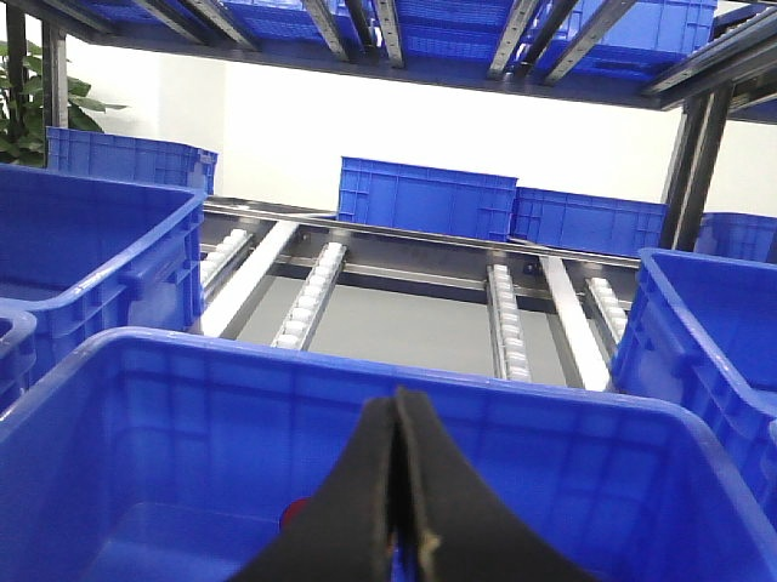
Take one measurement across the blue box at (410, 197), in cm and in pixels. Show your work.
True size ≈ 42.4 cm
Edges: (340, 189), (511, 210)
Size in pixels = √((511 − 340)² + (210 − 189)²) = 172 px
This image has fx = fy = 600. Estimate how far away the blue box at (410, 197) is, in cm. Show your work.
Distance from the camera = focal length × true size / size in pixels = 600 × 42.4 / 172 = 147.9 cm
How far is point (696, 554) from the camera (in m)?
0.374
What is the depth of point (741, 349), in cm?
75.5
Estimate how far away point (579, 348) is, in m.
0.805
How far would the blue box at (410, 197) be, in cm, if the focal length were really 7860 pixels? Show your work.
Distance from the camera = focal length × true size / size in pixels = 7860 × 42.4 / 172 = 1937.6 cm
